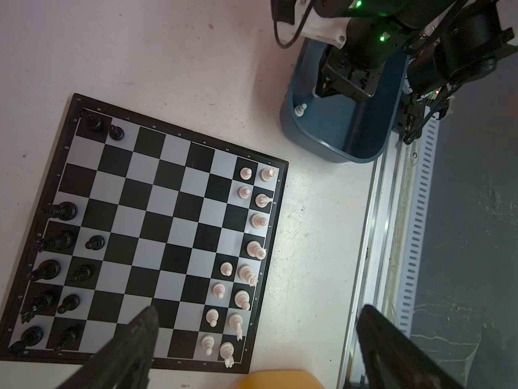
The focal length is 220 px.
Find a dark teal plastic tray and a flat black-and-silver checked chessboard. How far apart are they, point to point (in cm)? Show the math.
Dark teal plastic tray: pixel (298, 130), depth: about 29.6 cm
Flat black-and-silver checked chessboard: pixel (150, 220), depth: about 27.6 cm
Gap in the image plane: about 21.7 cm
Depth gap = 29.6 - 27.6 = 2.0 cm
Straight-line distance = sqrt(gap in the image plane^2 + depth gap^2) = sqrt(21.7^2 + 2.0^2) = 21.8 cm
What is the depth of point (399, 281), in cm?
39.2
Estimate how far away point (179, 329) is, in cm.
27.9
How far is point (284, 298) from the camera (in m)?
0.336
